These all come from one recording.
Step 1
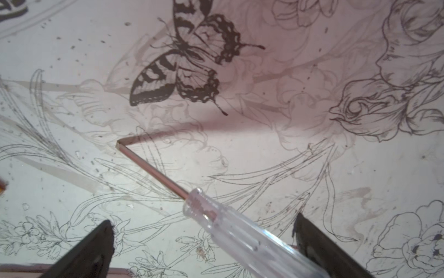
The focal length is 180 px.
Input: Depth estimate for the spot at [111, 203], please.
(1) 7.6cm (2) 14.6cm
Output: 2
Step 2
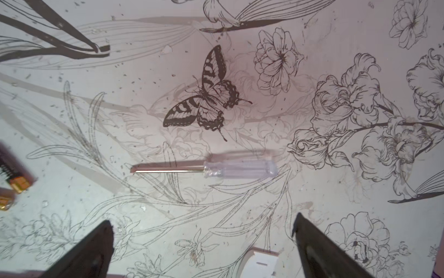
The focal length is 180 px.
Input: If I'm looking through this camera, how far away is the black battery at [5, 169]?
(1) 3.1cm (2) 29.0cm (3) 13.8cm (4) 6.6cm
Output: 3
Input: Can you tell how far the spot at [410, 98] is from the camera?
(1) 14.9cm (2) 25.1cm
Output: 2
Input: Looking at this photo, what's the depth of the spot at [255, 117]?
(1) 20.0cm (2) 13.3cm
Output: 1
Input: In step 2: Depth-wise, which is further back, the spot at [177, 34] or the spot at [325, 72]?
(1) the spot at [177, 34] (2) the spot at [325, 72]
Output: 2
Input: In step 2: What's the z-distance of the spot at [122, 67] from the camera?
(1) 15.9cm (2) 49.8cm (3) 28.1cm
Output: 1
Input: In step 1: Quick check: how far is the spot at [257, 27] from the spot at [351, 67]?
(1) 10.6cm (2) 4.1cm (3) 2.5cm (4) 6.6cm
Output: 4
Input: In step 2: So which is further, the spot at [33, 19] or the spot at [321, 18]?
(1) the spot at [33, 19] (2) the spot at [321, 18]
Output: 2
